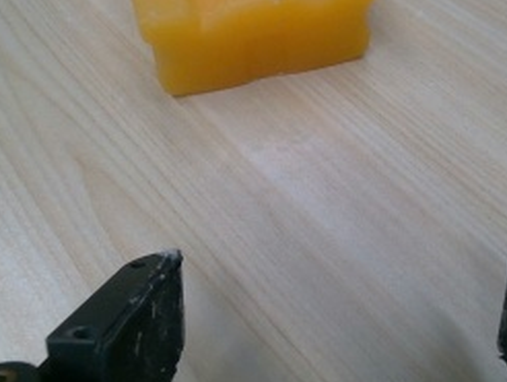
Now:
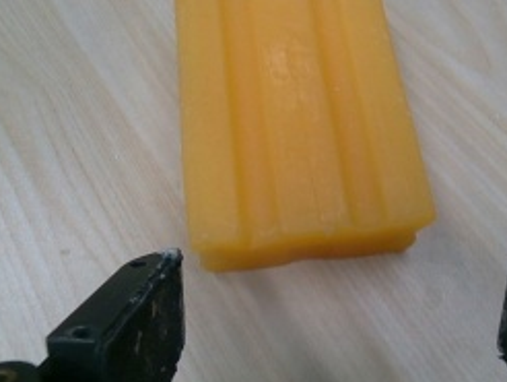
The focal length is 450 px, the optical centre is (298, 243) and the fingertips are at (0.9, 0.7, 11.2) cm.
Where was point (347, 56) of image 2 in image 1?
out of view
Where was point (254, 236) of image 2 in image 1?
[203, 16]
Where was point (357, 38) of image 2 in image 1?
out of view
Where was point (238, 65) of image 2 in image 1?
out of view
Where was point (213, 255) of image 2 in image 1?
[166, 50]
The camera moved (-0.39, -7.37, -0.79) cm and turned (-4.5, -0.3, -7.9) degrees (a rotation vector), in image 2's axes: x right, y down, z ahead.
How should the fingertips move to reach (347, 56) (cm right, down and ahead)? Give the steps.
In image 1: out of view, so can't triangulate
Depth by eye ≈ 14.6 cm
Right of the camera = (x − centre x) × depth ÷ focal length = (347 − 298) × 14.6 ÷ 450 = 1.6 cm
Down from the camera = (y − centre y) × depth ÷ focal length = (56 − 243) × 14.6 ÷ 450 = -6.1 cm
From the fingertips = (right, down, depth) − fingertips = (1.6, -6.1, 14.6) − (0.9, 0.7, 11.2) = (0.7, -6.8, 3.4) cm
Would closing now pinch that exact spot? no
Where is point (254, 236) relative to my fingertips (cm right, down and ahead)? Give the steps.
In image 1: (203, 16)
Lens distortion: small
Without the rotation = (203, 16) rotated by (4.5, 0.3, 7.9) degrees = (237, -41)
Parallax in y = -41 − 236 = -277 px
Pixels from centre = -41 − 243 = -284 px
Depth = (focal length × move down − pixels from centre × move ahead) ÷ parallax = (450 × (-7.37) − (-284) × (-0.79)) ÷ (-277) = (-3316.5 − 224.36) ÷ (-277) = -3540.86 ÷ (-277) = 12.8 cm
Right of the camera = (x − centre x) × depth ÷ focal length = (254 − 298) × 12.8 ÷ 450 = -1.3 cm
Down from the camera = (y − centre y) × depth ÷ focal length = (236 − 243) × 12.8 ÷ 450 = -0.2 cm
From the fingertips = (right, down, depth) − fingertips = (-1.3, -0.2, 12.8) − (0.9, 0.7, 11.2) = (-2.2, -0.9, 1.6) cm
Would closing now pinch that exact spot? no
